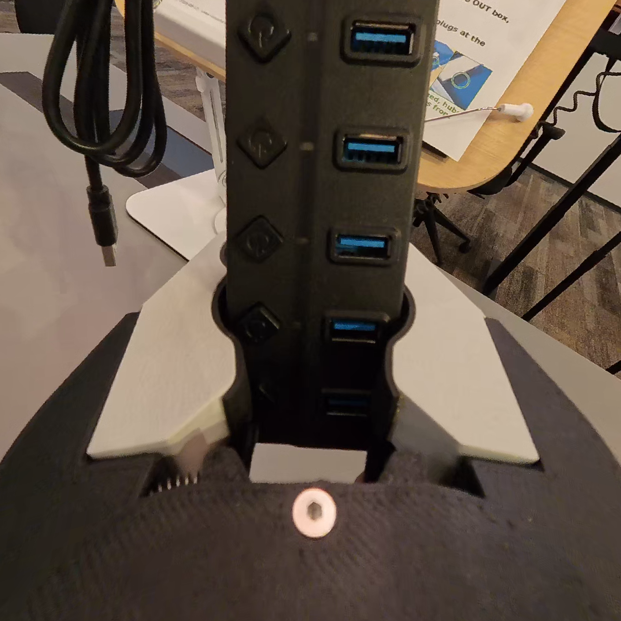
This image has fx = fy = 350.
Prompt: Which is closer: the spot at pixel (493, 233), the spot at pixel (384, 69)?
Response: The spot at pixel (384, 69)

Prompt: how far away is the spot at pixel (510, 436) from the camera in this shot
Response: 2.6 in

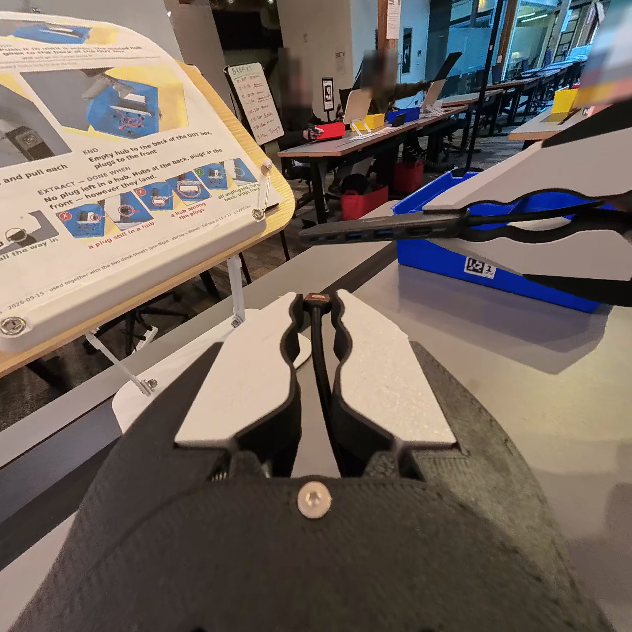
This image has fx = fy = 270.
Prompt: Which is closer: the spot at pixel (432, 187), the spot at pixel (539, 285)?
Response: The spot at pixel (539, 285)

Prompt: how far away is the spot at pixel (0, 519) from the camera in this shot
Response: 9.7 in

